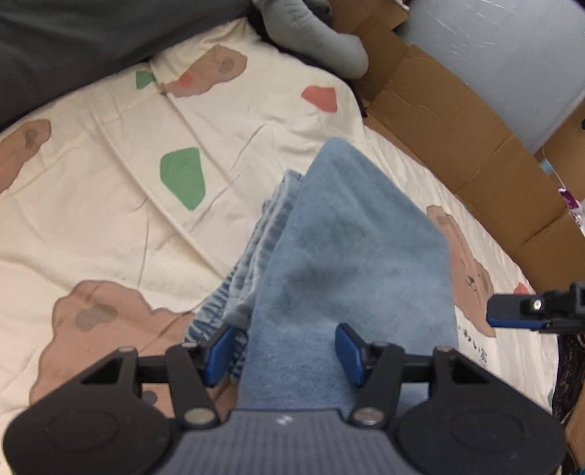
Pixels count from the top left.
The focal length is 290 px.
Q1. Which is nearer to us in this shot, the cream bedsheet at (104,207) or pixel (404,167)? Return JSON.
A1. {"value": "cream bedsheet at (104,207)"}

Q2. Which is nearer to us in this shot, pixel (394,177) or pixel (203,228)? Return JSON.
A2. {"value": "pixel (203,228)"}

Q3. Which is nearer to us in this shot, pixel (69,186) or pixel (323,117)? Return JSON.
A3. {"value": "pixel (69,186)"}

